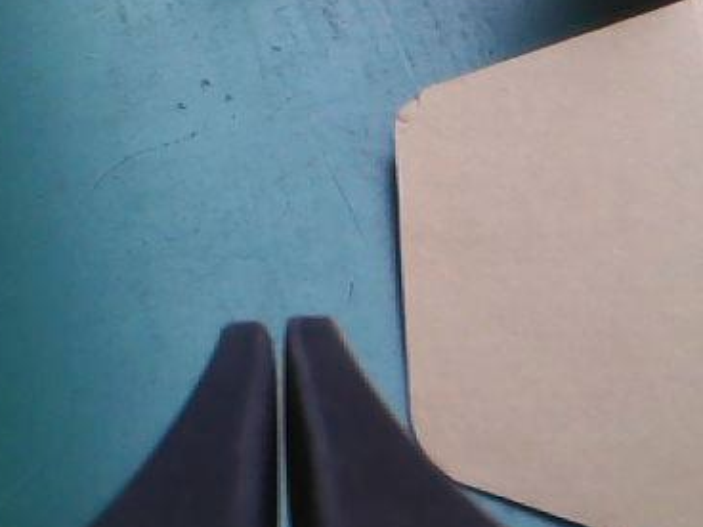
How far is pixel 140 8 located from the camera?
340mm

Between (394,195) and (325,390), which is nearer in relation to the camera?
(325,390)

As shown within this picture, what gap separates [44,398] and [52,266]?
0.138 feet

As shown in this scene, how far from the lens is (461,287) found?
29.3cm

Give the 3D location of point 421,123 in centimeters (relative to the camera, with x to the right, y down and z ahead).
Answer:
(2.4, -4.8, 32.4)

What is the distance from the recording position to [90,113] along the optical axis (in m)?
0.314

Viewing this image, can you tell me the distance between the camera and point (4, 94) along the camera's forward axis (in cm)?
31.4

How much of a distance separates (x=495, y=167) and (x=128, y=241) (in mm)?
122

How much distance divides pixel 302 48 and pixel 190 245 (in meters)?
0.092

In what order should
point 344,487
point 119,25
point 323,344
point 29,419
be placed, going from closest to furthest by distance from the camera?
1. point 344,487
2. point 323,344
3. point 29,419
4. point 119,25

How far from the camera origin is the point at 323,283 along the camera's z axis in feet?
0.952

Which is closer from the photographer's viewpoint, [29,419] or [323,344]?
[323,344]

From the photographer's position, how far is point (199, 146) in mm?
311

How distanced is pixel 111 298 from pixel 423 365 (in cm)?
9.3

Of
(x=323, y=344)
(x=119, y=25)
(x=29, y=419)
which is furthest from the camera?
(x=119, y=25)

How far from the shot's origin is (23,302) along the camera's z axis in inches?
10.90

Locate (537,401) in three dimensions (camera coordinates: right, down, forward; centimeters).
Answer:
(5.1, 3.8, 27.7)

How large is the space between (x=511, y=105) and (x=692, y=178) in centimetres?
6.2

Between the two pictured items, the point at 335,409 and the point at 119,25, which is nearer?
the point at 335,409

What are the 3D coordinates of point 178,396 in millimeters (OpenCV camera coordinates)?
(-48, 37, 268)

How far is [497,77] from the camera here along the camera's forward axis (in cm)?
33.7

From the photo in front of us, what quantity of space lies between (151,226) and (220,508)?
0.224 metres

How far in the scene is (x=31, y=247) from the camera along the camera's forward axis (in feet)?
0.939
